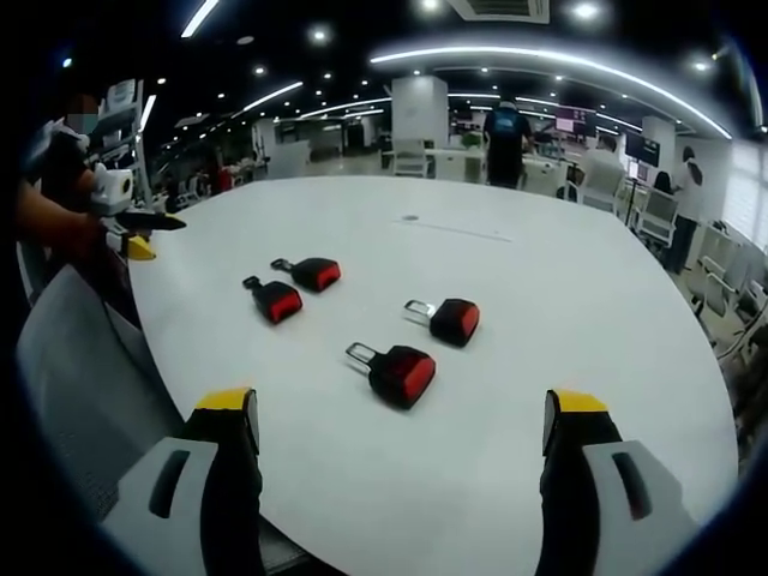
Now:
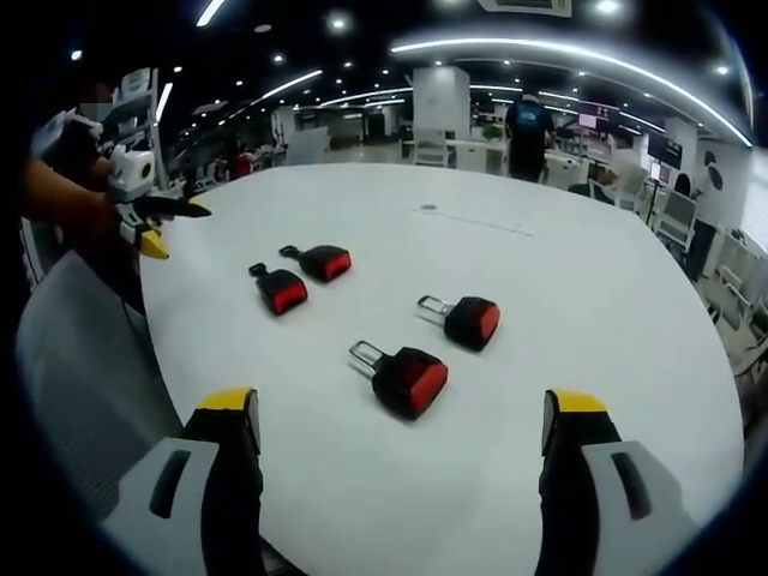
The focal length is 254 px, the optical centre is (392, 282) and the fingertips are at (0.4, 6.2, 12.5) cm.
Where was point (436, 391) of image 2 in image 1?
[426, 383]
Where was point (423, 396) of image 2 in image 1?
[415, 388]
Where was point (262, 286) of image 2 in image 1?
[257, 297]
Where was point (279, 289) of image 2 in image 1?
[274, 300]
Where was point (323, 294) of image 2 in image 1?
[316, 303]
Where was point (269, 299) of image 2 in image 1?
[265, 309]
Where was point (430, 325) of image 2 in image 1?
[416, 326]
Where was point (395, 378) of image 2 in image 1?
[389, 372]
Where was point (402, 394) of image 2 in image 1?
[397, 386]
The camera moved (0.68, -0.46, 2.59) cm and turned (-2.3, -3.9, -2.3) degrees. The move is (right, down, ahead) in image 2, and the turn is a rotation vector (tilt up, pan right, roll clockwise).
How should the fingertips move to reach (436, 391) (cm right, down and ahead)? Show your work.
In image 1: (426, 383)
Lens distortion: too large to triangulate
Estimated depth ≈ 18.8 cm
Right of the camera ≈ 3.5 cm
Down from the camera ≈ 8.7 cm
From the fingertips = (right, down, depth) - fingertips = (3.5, 8.7, 18.8) - (0.4, 6.2, 12.5) = (3.1, 2.5, 6.3) cm
Between the fingers? no
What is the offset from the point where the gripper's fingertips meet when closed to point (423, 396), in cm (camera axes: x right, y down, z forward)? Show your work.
In image 1: (415, 388)
Lens distortion: too large to triangulate
Estimated depth ≈ 17.6 cm
Right of the camera ≈ 2.3 cm
Down from the camera ≈ 8.5 cm
From the fingertips = (right, down, depth) - fingertips = (2.3, 8.5, 17.6) - (0.4, 6.2, 12.5) = (1.9, 2.3, 5.1) cm
Between the fingers? no
